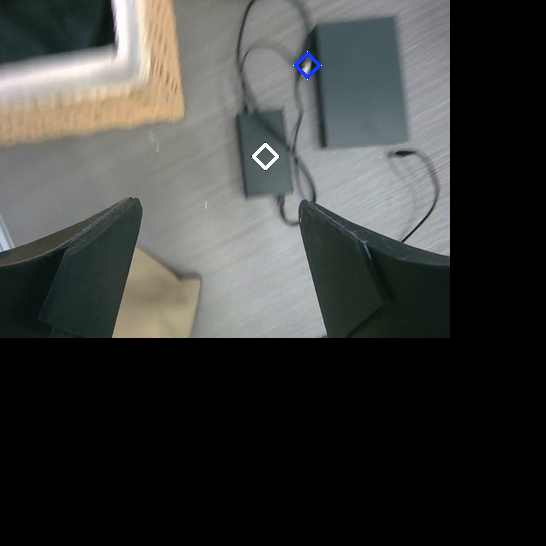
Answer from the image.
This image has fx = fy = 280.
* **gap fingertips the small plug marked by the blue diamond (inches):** 10.9
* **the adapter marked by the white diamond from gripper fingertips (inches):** 7.5
